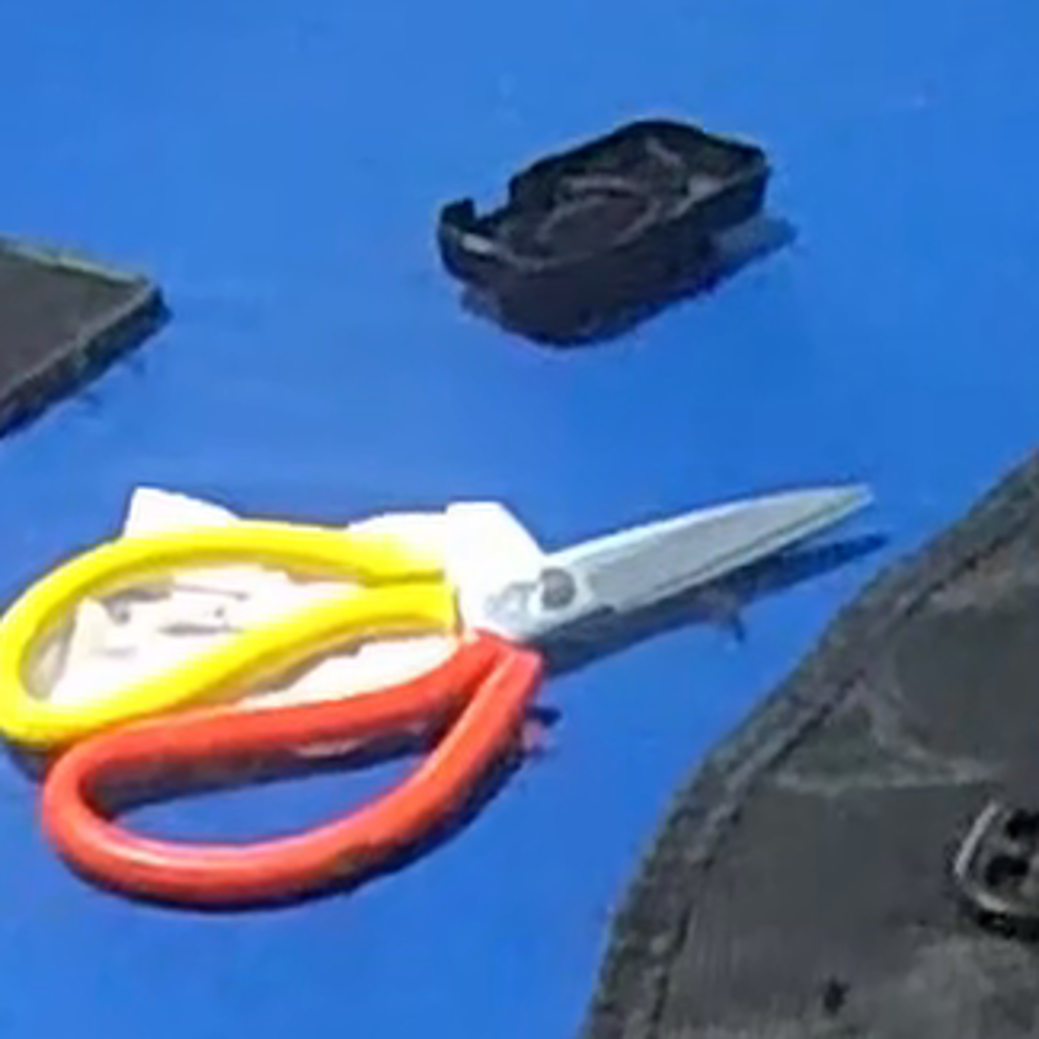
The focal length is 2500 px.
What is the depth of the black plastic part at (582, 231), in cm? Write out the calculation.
Opposite edges: (464, 295), (763, 150)
Physical size ≈ 10.0 cm
Size in the image = √((763 − 464)² + (295 − 150)²) = 332 px
Distance = focal length × physical size ÷ size in the image = 2500 × 10.0 ÷ 332 = 75.3 cm
